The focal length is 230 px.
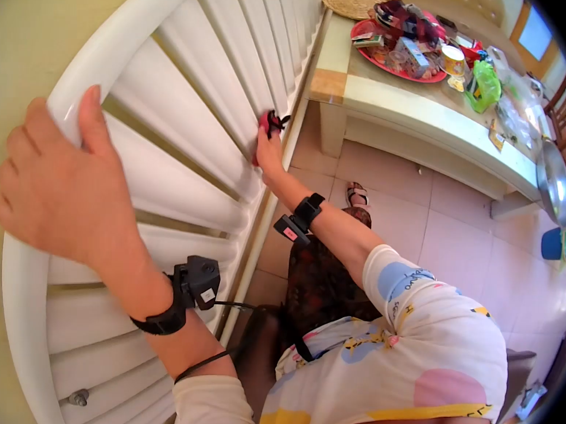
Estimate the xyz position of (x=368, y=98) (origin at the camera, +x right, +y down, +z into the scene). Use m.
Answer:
(0.244, -0.309, 0.529)

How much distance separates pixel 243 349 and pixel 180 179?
0.543m

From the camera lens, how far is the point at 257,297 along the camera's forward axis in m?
0.922

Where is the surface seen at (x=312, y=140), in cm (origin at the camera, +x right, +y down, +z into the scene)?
(14.9, -34.2, 104.1)

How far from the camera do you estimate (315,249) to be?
54.6 centimetres

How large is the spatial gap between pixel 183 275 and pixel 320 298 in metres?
0.404

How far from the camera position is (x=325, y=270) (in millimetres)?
530

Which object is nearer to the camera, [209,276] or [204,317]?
[209,276]

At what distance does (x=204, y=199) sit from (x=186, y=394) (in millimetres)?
279

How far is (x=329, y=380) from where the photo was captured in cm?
20.7

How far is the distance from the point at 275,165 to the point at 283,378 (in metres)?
0.357

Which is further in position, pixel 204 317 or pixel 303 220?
pixel 204 317

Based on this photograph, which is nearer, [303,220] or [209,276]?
[209,276]

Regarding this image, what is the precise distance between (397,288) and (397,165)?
905 millimetres

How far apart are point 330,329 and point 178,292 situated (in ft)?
1.301

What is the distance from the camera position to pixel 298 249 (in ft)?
1.844

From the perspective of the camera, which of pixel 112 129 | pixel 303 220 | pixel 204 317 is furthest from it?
pixel 204 317

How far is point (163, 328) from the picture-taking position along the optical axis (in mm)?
162

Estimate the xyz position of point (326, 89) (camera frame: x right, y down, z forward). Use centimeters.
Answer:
(13.1, -34.1, 55.3)

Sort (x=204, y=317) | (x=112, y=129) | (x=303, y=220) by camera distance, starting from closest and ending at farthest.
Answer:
1. (x=112, y=129)
2. (x=303, y=220)
3. (x=204, y=317)

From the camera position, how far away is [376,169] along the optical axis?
100.2 cm

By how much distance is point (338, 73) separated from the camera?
1.827ft

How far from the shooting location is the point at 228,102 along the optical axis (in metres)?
0.308
